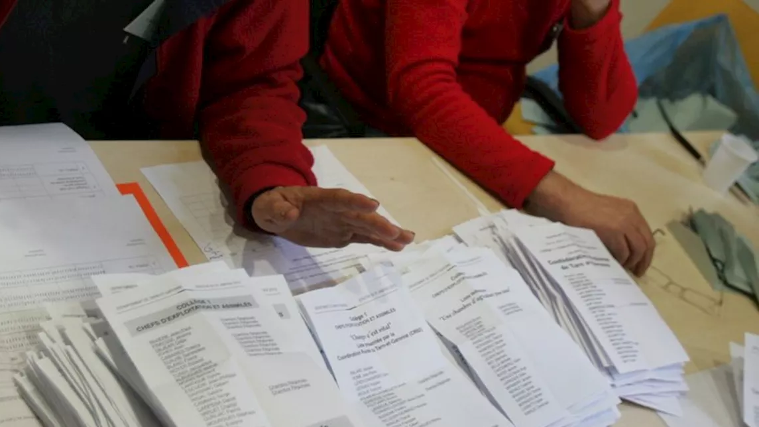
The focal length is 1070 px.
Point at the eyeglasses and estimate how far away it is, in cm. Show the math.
Location: (682, 290)
Opposite edges: (651, 266), (717, 314)
Size in the image = √((717 - 651)² + (314 - 266)²) = 82 px
True size ≈ 7.8 cm
Depth = focal length × true size / size in the image = 1070 × 7.8 / 82 = 101.8 cm
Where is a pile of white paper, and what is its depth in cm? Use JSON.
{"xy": [510, 349], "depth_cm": 83.7}
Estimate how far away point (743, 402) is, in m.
0.898
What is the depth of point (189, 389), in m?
0.678
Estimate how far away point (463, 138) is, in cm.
107.5
